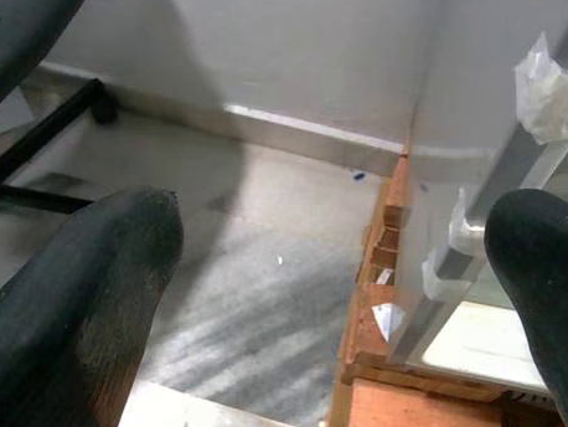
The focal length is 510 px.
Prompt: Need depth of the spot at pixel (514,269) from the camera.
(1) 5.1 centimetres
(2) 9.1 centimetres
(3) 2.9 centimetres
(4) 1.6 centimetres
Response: (2)

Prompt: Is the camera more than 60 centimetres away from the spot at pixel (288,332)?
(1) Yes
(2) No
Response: (1)

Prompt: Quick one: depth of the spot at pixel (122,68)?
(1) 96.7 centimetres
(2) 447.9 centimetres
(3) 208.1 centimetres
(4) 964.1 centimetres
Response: (1)

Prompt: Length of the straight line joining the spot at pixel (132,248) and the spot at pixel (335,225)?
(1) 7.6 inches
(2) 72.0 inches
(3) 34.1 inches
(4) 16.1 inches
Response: (3)

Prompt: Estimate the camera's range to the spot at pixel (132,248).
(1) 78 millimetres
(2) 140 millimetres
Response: (1)

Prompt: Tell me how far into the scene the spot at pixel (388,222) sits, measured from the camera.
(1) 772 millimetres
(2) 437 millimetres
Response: (1)

